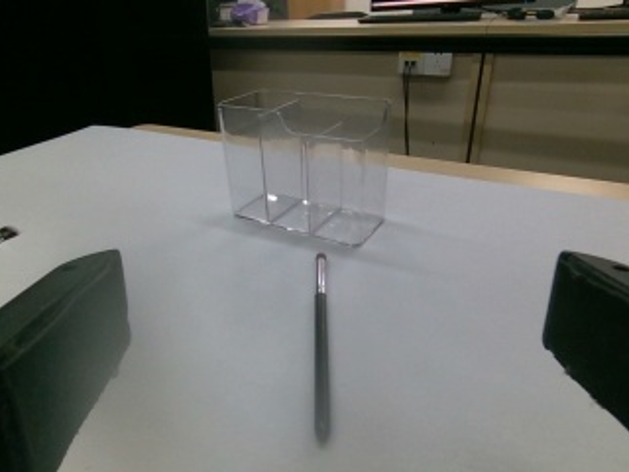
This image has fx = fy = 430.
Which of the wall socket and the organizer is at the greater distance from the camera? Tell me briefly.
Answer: The wall socket.
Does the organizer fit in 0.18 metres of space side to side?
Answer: Yes.
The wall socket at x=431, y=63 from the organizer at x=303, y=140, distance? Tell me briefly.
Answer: Looks like 1.276 metres.
